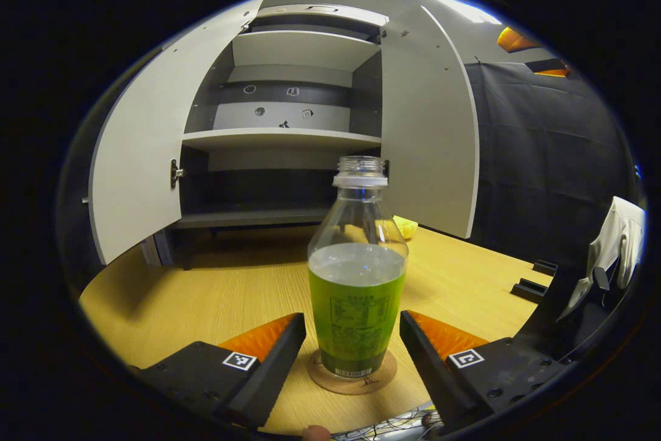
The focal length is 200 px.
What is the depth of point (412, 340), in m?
0.104
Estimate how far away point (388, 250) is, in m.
0.114
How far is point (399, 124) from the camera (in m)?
0.369
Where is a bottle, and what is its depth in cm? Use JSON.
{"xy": [358, 250], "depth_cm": 11.2}
